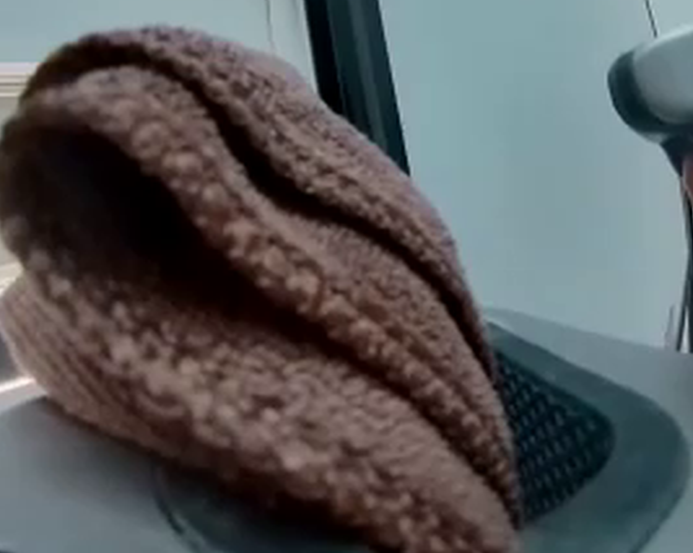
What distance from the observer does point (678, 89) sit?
6.9 cm

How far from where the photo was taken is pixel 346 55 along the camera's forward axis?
0.355 feet

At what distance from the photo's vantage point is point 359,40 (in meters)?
0.104

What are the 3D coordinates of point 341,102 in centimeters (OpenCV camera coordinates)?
(-0.3, -5.6, 11.9)

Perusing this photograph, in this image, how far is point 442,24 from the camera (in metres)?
0.131

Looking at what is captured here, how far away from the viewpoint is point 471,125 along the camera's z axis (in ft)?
0.476

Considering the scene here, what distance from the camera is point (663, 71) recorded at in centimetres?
7.0

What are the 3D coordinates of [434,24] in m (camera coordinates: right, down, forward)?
(0.033, -0.097, 0.129)

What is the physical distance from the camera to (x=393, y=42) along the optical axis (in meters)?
0.114

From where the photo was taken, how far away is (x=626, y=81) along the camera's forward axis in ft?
0.258

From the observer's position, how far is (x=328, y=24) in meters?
0.102
